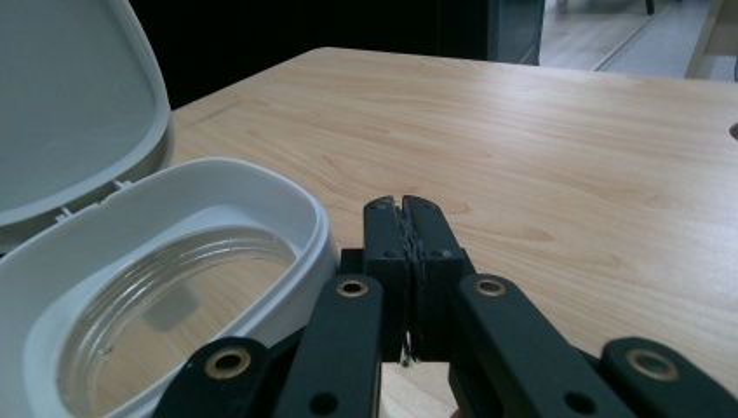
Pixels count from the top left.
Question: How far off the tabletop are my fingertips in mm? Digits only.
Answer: 80

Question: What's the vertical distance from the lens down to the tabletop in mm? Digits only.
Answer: 155

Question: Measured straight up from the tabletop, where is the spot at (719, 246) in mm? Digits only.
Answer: 0

